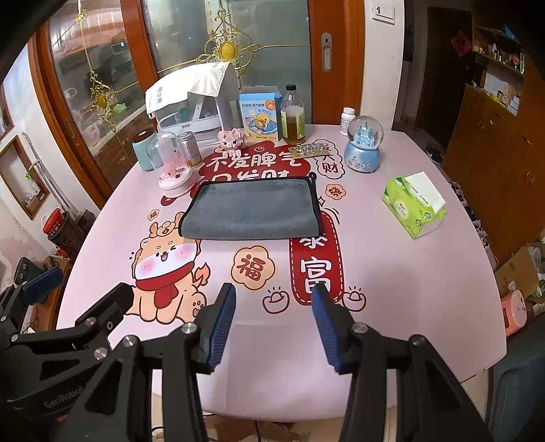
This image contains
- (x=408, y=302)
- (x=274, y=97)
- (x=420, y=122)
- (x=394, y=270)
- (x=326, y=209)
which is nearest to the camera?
(x=408, y=302)

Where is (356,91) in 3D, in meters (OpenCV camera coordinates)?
(0.314, -0.538, 0.606)

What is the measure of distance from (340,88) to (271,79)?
0.873 feet

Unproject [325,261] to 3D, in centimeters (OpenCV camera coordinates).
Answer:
(9.5, 5.1, 37.2)

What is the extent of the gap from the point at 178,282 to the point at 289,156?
0.46 meters

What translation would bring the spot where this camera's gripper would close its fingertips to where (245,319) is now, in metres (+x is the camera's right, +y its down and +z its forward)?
(-0.047, 0.104, 0.190)

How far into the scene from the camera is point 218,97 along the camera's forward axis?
1.806ft

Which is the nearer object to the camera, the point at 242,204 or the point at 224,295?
the point at 224,295

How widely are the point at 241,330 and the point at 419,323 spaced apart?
1.018 ft

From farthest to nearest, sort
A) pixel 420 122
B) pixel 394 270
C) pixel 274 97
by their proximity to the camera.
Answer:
pixel 420 122 → pixel 274 97 → pixel 394 270

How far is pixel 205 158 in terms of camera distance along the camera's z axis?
632 mm

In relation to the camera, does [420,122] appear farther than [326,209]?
Yes

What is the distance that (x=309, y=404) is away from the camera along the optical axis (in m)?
0.23

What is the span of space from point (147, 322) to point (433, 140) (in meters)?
3.46

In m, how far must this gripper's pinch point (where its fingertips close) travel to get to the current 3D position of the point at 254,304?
0.22

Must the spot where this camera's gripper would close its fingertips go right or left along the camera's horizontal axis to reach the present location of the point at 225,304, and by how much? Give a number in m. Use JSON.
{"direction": "left", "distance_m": 0.026}

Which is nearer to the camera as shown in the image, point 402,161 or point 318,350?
point 318,350

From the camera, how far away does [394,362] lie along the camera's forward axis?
0.06m

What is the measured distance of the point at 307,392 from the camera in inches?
9.42

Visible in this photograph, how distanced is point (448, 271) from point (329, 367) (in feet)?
1.05

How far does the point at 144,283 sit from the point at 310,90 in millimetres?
838

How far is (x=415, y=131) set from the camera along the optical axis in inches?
89.99

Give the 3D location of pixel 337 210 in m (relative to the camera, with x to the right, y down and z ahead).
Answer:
(0.141, -0.052, 0.446)

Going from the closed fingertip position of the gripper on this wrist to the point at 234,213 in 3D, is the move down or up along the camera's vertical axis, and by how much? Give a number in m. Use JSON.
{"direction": "up", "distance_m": 0.081}

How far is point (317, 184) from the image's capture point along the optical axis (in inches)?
19.82

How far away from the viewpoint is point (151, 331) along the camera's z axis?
30.7 centimetres

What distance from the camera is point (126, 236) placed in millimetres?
456
